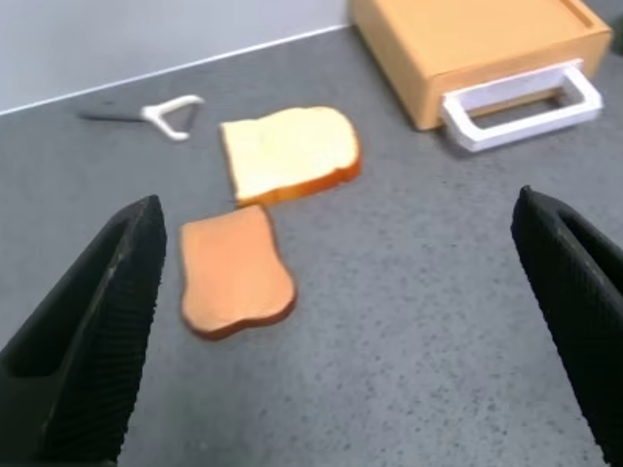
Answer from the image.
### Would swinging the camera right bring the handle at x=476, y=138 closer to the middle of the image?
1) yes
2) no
1

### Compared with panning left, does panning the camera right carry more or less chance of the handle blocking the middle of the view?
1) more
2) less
1

